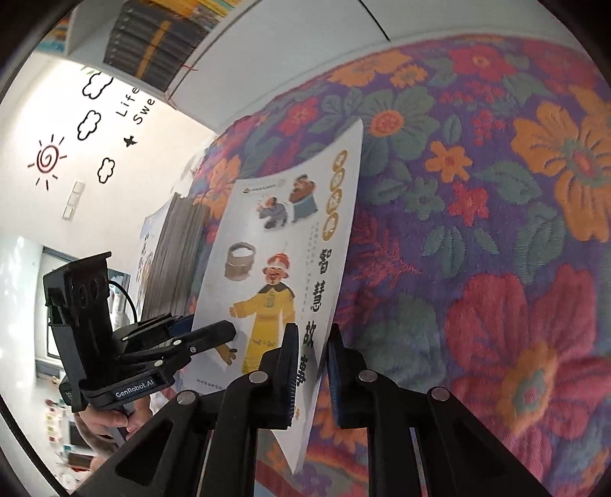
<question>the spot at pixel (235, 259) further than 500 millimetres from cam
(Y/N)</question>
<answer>N</answer>
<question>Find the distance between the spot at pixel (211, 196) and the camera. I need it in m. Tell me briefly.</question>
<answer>The camera is separated from the spot at pixel (211, 196) by 0.331 metres.</answer>
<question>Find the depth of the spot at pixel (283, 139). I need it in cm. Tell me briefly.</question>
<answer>The estimated depth of the spot at pixel (283, 139) from the camera is 25.0 centimetres.</answer>
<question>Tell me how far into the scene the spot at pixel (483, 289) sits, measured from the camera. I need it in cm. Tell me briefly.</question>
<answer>The spot at pixel (483, 289) sits 9.7 centimetres from the camera.</answer>
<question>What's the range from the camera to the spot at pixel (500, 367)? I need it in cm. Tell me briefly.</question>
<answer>From the viewpoint of this photo, the spot at pixel (500, 367) is 7.9 centimetres away.</answer>
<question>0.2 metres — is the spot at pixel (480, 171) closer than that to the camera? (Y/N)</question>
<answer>Y</answer>
